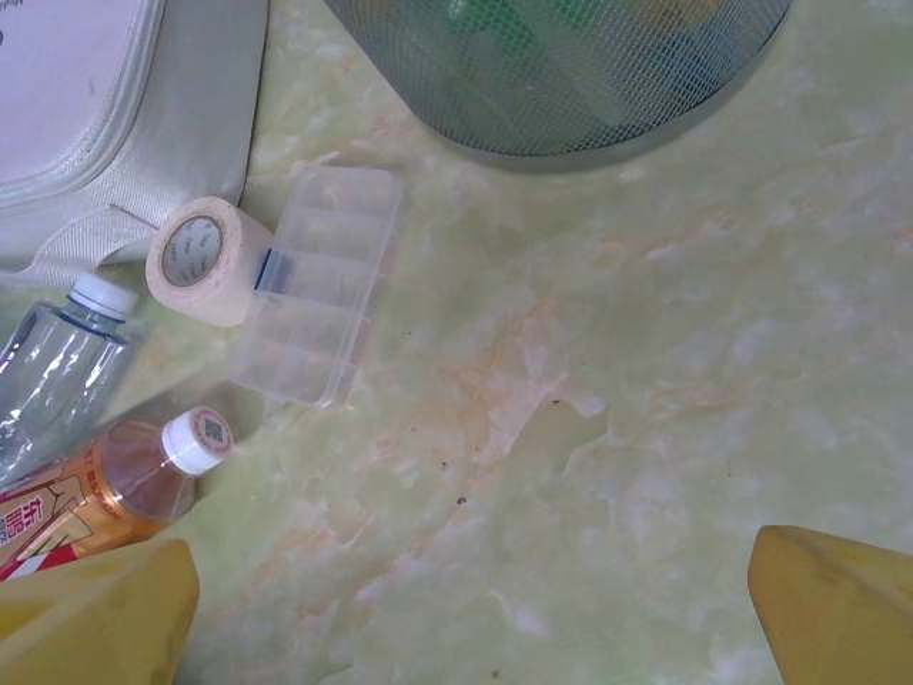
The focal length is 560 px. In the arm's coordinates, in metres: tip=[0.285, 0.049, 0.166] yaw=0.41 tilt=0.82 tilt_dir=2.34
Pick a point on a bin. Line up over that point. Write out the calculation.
Bin: at (571, 72)
Going straight down, the gripper lands at: (600, 537)
Offset right in the picture ≈ 0.016 m, ignoring height (the point only appears left of the landing spot because of the viewpoint)
Offset up in the picture ≈ 0.169 m
Picture right, in the arm's axes = (cos(yaw), sin(yaw)) = (cos(0.41), sin(0.41)) = (0.917, 0.399)
Picture up, in the arm's axes = (-sin(yaw), cos(yaw)) = (-0.399, 0.917)
Move = offset right · picture right + offset up · picture up = 0.016 · (0.917, 0.399) + 0.169 · (-0.399, 0.917) = (-0.053, 0.161) m
New position = tip + move = (0.285, 0.049) + (-0.053, 0.161) = (0.232, 0.210) m
Length of the move = √((-0.053)² + 0.161²) = 0.169 m
Lined up to begin with (within 0.02 m)? 0.169 ≥ 0.02, so no
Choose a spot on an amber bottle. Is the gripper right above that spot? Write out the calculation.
Amber bottle: at (99, 493)
Going straight down, the gripper lands at: (600, 537)
Offset right in the picture ≈ -0.216 m
Offset up in the picture ≈ 0.023 m
Picture right, in the arm's axes = (cos(yaw), sin(yaw)) = (cos(0.41), sin(0.41)) = (0.917, 0.399)
Picture up, in the arm's axes = (-sin(yaw), cos(yaw)) = (-0.399, 0.917)
Move = offset right · picture right + offset up · picture up = -0.216 · (0.917, 0.399) + 0.023 · (-0.399, 0.917) = (-0.207, -0.065) m
New position = tip + move = (0.285, 0.049) + (-0.207, -0.065) = (0.078, -0.016) m
Length of the move = √((-0.207)² + (-0.065)²) = 0.217 m
Lined up (within 0.02 m)? 0.217 ≥ 0.02, so no
